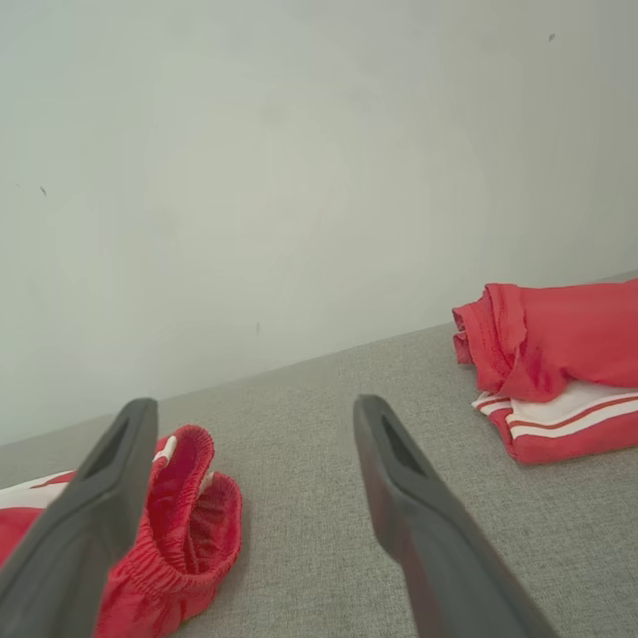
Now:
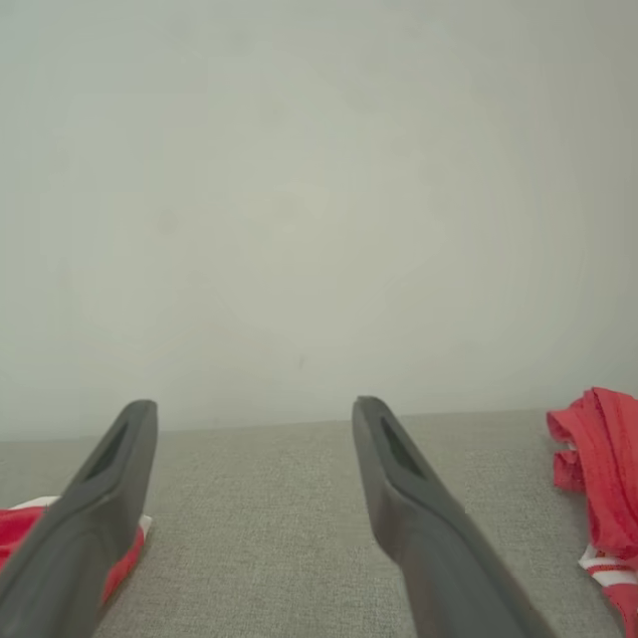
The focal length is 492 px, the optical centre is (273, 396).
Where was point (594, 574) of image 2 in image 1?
[481, 409]
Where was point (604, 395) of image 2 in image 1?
[494, 288]
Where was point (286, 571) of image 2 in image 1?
[256, 462]
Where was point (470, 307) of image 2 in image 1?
[394, 247]
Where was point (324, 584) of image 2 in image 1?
[285, 463]
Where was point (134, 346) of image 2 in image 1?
[107, 336]
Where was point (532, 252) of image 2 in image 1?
[436, 189]
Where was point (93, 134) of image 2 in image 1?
[38, 150]
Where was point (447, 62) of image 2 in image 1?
[332, 37]
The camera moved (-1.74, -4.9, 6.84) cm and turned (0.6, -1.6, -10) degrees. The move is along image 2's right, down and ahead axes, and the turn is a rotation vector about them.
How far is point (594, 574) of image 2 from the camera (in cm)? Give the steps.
In image 1: (481, 409)
Lens distortion: small
Corrected for the turn = (481, 409) rotated by (-0.6, 1.6, 10) degrees = (492, 452)
Disparity in y = 452 - 574 = -122 px
Pixels from centre = 452 - 396 = 56 px
Depth = (focal length × move down - pixels from centre × move ahead) / disparity = (492 × (-4.9) - 56 × 6.84) / (-122) = (-2410.8 - 383.04) / (-122) = -2793.84 / (-122) = 22.9 cm
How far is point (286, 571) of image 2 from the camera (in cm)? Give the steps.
In image 1: (256, 462)
Lens distortion: small
Corrected for the turn = (256, 462) rotated by (-0.6, 1.6, 10) degrees = (258, 464)
Disparity in y = 464 - 571 = -107 px
Pixels from centre = 464 - 396 = 68 px
Depth = (focal length × move down - pixels from centre × move ahead) / disparity = (492 × (-4.9) - 68 × 6.84) / (-107) = (-2410.8 - 465.12) / (-107) = -2875.92 / (-107) = 26.9 cm
